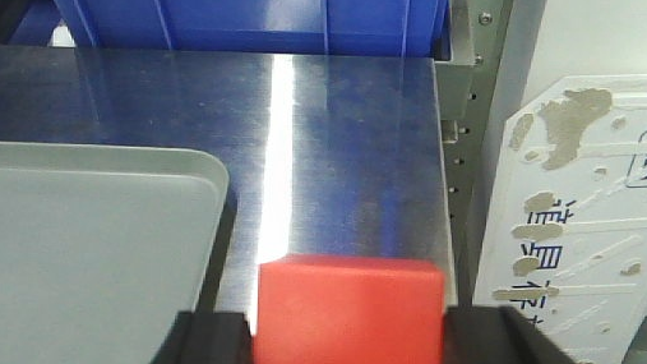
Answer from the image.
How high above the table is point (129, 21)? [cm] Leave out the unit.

2

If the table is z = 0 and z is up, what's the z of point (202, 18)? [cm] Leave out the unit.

3

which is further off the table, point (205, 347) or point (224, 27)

point (205, 347)

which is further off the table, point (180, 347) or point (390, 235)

point (180, 347)

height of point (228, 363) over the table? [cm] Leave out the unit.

21

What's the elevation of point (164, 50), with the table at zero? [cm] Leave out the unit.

0

